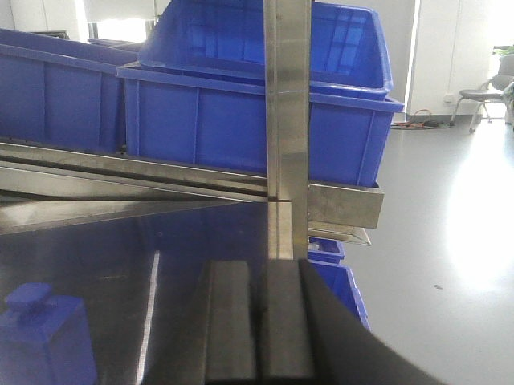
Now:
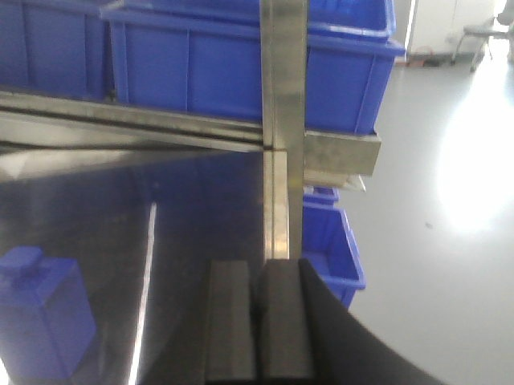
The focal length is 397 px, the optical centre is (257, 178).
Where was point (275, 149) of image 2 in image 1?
[279, 200]
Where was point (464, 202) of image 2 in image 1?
[472, 261]
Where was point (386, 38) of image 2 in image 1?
[384, 94]
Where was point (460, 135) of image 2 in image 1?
[464, 193]
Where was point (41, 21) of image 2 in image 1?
[60, 80]
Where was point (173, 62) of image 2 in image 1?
[183, 118]
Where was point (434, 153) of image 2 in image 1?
[439, 211]
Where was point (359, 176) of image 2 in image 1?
[363, 229]
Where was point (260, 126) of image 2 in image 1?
[265, 177]
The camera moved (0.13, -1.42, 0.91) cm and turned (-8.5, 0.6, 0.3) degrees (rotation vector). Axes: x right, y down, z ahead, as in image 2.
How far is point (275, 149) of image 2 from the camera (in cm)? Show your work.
Same point in image 1: (279, 200)
Lens distortion: small
Corrected for the turn = (279, 200) rotated by (8.5, -0.6, -0.3) degrees = (275, 141)
Parallax in y = 141 - 149 = -8 px, too small to triangulate
Estimated depth ≈ 60.6 cm
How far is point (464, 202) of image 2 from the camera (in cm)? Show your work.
Same point in image 1: (472, 261)
Lens distortion: small
Corrected for the turn = (472, 261) rotated by (8.5, -0.6, -0.3) degrees = (463, 200)
Parallax in y = 200 - 202 = -2 px, too small to triangulate
Estimated depth ≈ 176.8 cm
